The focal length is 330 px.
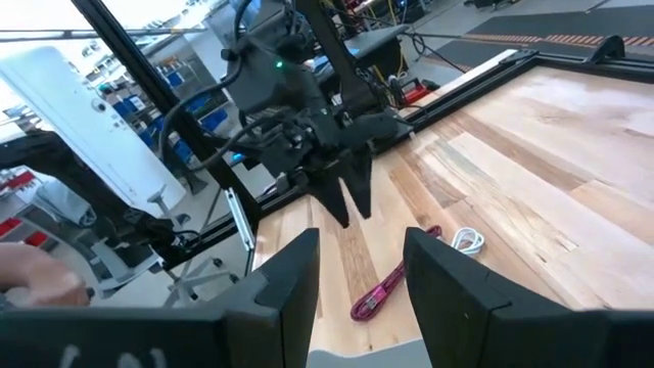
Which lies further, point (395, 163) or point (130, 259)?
point (130, 259)

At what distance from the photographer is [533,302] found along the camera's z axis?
61mm

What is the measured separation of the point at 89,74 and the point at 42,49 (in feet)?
1.845

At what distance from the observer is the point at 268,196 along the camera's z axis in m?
0.880

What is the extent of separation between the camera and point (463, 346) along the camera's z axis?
0.067 m

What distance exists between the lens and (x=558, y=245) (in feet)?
1.197

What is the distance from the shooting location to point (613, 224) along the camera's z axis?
0.352 metres

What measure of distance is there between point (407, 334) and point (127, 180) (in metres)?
4.264

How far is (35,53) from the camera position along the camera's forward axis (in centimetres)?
336.6

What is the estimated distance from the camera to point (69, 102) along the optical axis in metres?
3.543

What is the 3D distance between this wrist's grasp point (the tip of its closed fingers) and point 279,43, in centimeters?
32.9

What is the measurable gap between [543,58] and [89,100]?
444.4cm

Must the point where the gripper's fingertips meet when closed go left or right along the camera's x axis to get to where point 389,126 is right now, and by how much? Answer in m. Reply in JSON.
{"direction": "right", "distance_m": 0.056}

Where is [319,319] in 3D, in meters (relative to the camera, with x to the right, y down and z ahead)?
(-0.018, 0.188, 0.464)

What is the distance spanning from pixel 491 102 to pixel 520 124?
139 mm

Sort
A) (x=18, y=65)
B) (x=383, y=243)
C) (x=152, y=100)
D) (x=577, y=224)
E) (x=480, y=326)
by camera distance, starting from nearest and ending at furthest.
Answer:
(x=480, y=326)
(x=577, y=224)
(x=383, y=243)
(x=152, y=100)
(x=18, y=65)

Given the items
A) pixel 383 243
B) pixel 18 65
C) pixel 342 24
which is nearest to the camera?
pixel 383 243

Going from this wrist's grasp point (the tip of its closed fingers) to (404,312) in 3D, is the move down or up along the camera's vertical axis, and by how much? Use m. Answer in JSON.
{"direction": "down", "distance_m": 0.135}

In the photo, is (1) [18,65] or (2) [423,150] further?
(1) [18,65]

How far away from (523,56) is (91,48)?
481.7cm

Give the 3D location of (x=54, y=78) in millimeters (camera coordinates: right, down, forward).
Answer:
(-2932, -1138, 3462)

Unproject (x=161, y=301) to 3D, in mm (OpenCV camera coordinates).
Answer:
(-1389, 941, 2684)

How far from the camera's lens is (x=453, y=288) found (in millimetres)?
70

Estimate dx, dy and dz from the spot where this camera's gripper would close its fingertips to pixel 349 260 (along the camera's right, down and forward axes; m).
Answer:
(0.019, 0.101, 0.424)

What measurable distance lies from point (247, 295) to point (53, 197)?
205.4cm

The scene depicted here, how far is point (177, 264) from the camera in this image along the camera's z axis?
0.876m

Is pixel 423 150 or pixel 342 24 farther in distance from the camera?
pixel 342 24
